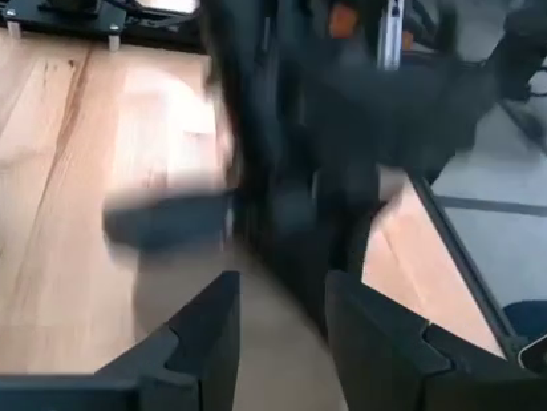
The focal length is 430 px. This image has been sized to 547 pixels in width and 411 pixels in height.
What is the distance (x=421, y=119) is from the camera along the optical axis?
0.15 meters

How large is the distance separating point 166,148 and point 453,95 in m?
0.28

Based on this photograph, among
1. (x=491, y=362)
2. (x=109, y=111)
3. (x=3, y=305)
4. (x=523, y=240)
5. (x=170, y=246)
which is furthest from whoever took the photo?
(x=523, y=240)

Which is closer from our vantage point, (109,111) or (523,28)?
(109,111)

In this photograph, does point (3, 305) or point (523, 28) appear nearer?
point (3, 305)

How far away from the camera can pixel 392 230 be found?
38.5cm

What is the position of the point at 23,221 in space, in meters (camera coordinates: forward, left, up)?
(0.291, 0.177, -0.011)

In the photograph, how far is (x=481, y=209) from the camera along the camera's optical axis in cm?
184.3

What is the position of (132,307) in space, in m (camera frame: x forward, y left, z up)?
(0.266, 0.090, -0.065)

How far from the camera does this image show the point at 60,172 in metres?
0.33

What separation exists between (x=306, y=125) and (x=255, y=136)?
0.02 metres

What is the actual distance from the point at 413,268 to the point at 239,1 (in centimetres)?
26.7

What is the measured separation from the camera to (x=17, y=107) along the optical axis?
375mm

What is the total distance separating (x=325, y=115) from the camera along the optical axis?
0.17m

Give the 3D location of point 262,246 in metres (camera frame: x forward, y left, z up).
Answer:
(0.191, 0.005, -0.018)

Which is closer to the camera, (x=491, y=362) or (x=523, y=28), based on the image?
(x=491, y=362)

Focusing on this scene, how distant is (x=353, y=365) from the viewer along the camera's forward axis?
0.285 ft

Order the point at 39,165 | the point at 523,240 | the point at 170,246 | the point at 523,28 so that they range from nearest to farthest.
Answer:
1. the point at 170,246
2. the point at 39,165
3. the point at 523,28
4. the point at 523,240

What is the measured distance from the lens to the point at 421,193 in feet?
1.43

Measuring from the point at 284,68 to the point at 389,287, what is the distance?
21.9cm

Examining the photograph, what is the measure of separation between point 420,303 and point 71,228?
0.27m

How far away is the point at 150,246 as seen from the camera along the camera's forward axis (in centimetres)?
14.4

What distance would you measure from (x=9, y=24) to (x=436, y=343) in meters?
0.54
